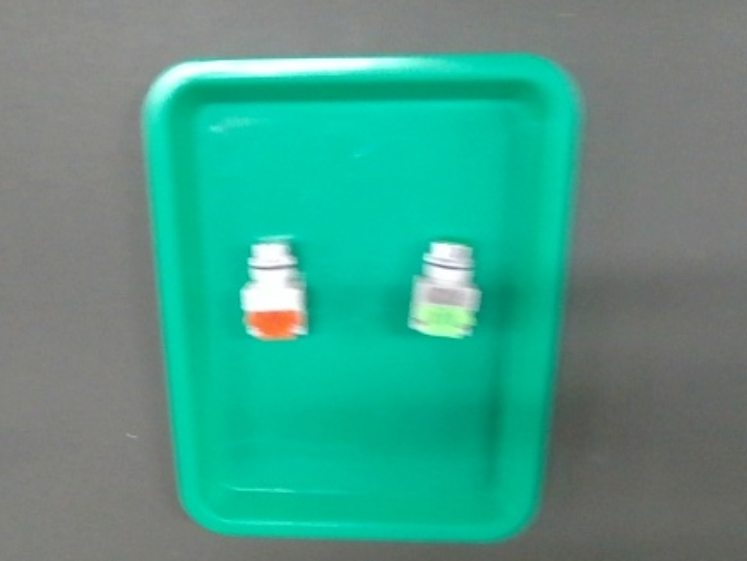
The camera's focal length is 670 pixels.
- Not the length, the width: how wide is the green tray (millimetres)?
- 265 millimeters
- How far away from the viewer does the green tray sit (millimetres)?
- 501 millimeters
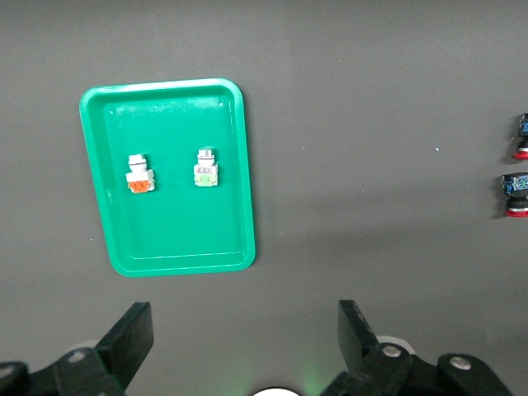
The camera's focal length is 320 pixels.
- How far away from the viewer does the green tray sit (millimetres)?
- 589 millimeters
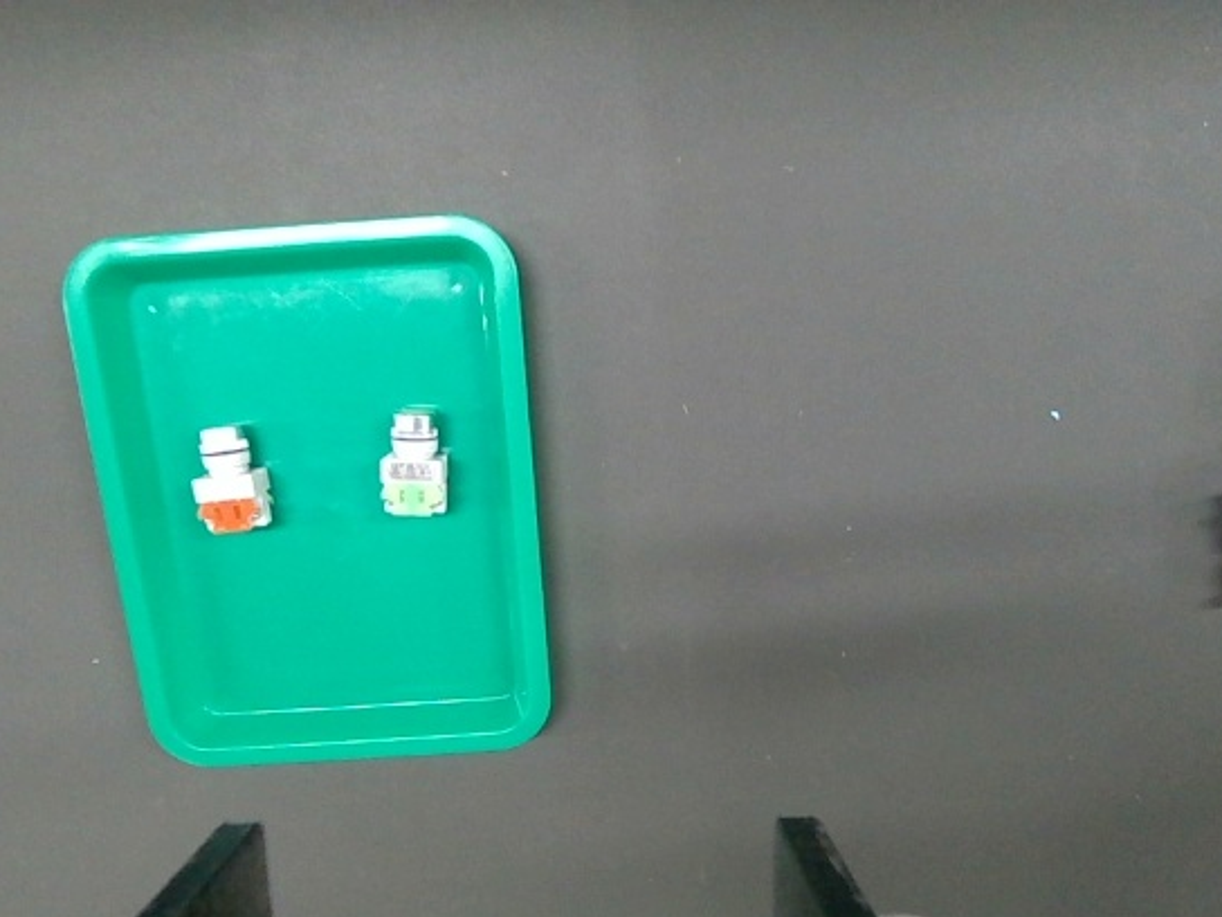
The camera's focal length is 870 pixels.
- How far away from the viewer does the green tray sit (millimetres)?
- 579 millimeters
